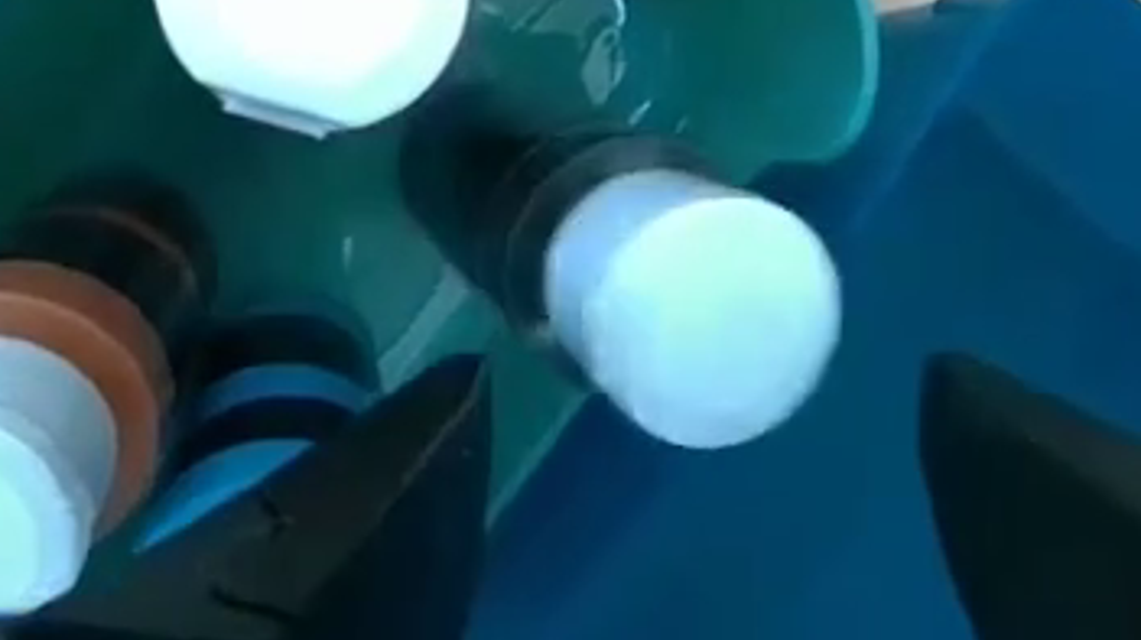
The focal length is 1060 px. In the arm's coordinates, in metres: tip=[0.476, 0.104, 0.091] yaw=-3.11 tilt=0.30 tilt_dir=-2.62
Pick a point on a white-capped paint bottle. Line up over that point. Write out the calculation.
White-capped paint bottle: pixel (684, 303)
Going straight down, the gripper lands at: (533, 202)
Offset right in the picture: about -0.005 m (measured in the arm's xy plane; from this camera angle, the point appears right of the landing spot)
Offset up in the picture: about 0.011 m (measured in the arm's xy plane; from this camera angle, the point appears below the landing spot)
Picture right, in the arm's axes = (cos(yaw), sin(yaw)) = (cos(-3.11), sin(-3.11)) = (-1.000, -0.032)
Picture up, in the arm's axes = (-sin(yaw), cos(yaw)) = (0.032, -1.000)
Move = offset right * picture right + offset up * picture up = -0.005 * (-1.000, -0.032) + 0.011 * (0.032, -1.000) = (0.005, -0.011) m
Goal = tip + move = (0.476, 0.104) + (0.005, -0.011) = (0.481, 0.093) m
Distance to move = sqrt(0.005^2 + (-0.011)^2) = 0.012 m
Lined up already (within 0.02 m)? 0.012 < 0.02, so yes
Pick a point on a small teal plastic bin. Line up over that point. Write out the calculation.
Small teal plastic bin: pixel (726, 1)
Going straight down, the gripper lands at: (533, 202)
Offset right in the picture: about 0.028 m
Offset up in the picture: about 0.039 m
Picture right, in the arm's axes = (cos(yaw), sin(yaw)) = (cos(-3.11), sin(-3.11)) = (-1.000, -0.032)
Picture up, in the arm's axes = (-sin(yaw), cos(yaw)) = (0.032, -1.000)
Move = offset right * picture right + offset up * picture up = 0.028 * (-1.000, -0.032) + 0.039 * (0.032, -1.000) = (-0.027, -0.040) m
Goal = tip + move = (0.476, 0.104) + (-0.027, -0.040) = (0.449, 0.064) m
Distance to move = sqrt((-0.027)^2 + (-0.040)^2) = 0.048 m
Lined up already (within 0.02 m)? 0.048 >= 0.02, so no
